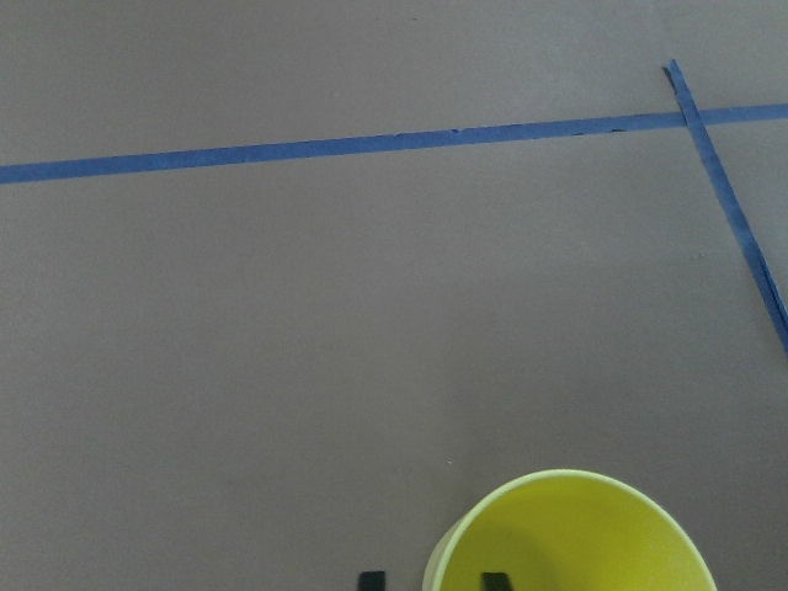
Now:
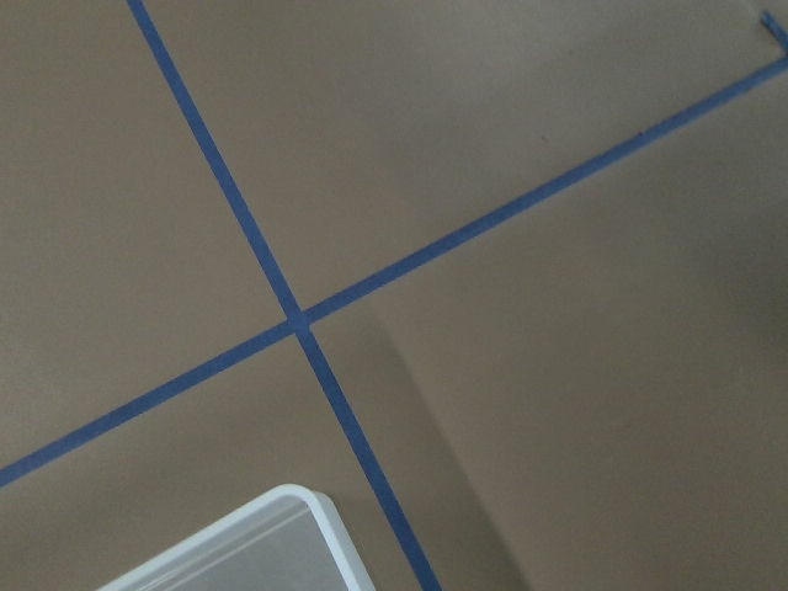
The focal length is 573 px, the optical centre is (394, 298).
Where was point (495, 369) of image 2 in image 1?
[107, 341]
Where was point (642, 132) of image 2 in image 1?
[461, 129]
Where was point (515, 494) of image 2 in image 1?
[29, 525]
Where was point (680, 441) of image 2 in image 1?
[313, 538]
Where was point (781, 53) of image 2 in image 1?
[676, 106]
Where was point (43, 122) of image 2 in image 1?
out of view
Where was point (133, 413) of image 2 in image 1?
out of view
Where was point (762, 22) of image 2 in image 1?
[666, 72]
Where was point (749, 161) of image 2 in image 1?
[583, 209]
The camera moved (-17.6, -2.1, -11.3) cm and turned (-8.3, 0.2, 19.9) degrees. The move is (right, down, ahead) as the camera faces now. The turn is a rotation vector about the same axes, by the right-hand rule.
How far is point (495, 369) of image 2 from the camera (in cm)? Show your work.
Match in image 1: (107, 341)
Lens distortion: small
Without the rotation = (107, 341) rotated by (8.3, -0.2, -19.9) degrees = (125, 354)
Parallax in x = 125 - 495 = -370 px
Pixels from centre = 125 - 394 = -269 px
Depth = (focal length × move right - pixels from centre × move ahead) / parallax = (573 × (-17.6) - (-269) × (-11.3)) / (-370) = (-10084.8 - 3039.7) / (-370) = -13124.5 / (-370) = 35.5 cm
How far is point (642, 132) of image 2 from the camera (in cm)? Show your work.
Match in image 1: (461, 129)
Lens distortion: small
Without the rotation = (461, 129) rotated by (8.3, -0.2, -19.9) degrees = (383, 22)
Parallax in x = 383 - 642 = -259 px
Pixels from centre = 383 - 394 = -11 px
Depth = (focal length × move right - pixels from centre × move ahead) / parallax = (573 × (-17.6) - (-11) × (-11.3)) / (-259) = (-10084.8 - 124.3) / (-259) = -10209.1 / (-259) = 39.4 cm
